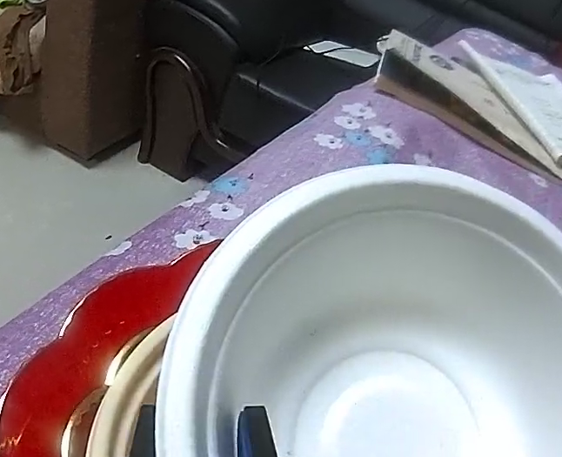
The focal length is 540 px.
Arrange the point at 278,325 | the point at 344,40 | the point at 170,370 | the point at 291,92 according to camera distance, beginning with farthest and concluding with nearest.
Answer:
the point at 344,40 → the point at 291,92 → the point at 278,325 → the point at 170,370

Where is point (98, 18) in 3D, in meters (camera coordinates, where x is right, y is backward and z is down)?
(-0.417, -1.163, -0.512)

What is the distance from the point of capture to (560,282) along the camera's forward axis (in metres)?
0.138

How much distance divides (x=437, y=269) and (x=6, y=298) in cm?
117.1

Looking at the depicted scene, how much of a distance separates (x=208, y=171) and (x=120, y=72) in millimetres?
372

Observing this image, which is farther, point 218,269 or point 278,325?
point 278,325

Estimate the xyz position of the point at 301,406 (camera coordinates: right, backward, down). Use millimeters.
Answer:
(6, -139, 47)

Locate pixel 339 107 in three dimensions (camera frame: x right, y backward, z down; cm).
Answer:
(4.5, -39.7, -9.1)

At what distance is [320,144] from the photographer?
0.347 m

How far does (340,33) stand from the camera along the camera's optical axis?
1513 mm

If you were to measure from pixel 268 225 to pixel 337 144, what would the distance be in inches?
9.57

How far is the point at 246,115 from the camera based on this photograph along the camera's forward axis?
1.259 meters

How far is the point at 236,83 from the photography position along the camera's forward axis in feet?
4.038

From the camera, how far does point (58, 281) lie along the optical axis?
3.831 feet

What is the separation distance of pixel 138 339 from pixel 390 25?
4.778 feet

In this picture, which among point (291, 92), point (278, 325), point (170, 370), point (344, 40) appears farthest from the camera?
point (344, 40)

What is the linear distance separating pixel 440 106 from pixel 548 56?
1.134 m

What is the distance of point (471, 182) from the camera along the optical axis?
0.464 ft

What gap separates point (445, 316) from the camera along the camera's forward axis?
152 mm

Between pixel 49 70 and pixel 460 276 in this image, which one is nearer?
pixel 460 276

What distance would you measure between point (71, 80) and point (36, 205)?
34.9 centimetres

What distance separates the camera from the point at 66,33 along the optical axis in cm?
120.1

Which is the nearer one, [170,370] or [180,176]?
[170,370]
